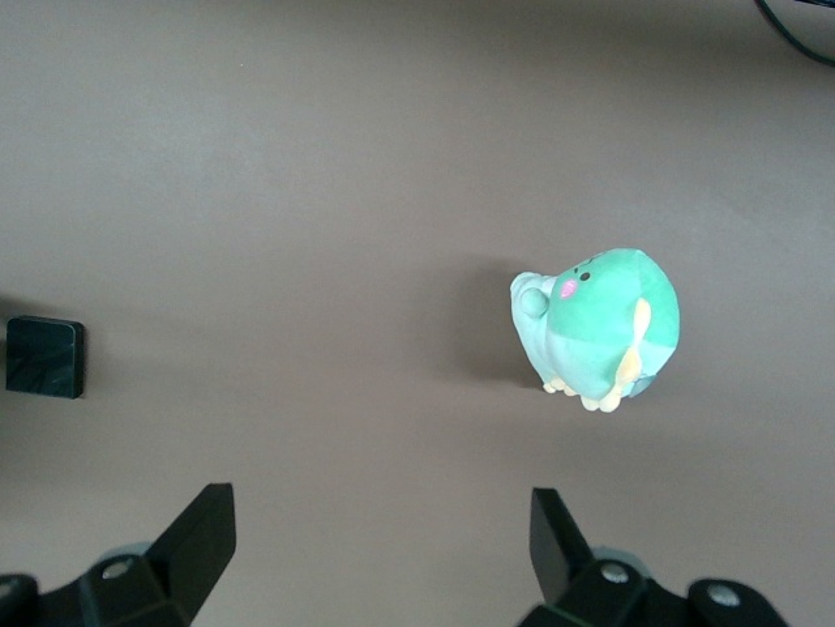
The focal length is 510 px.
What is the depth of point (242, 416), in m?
0.571
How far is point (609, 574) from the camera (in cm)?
10.3
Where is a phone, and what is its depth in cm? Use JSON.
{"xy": [46, 357], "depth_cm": 54.2}
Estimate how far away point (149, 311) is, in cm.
55.2
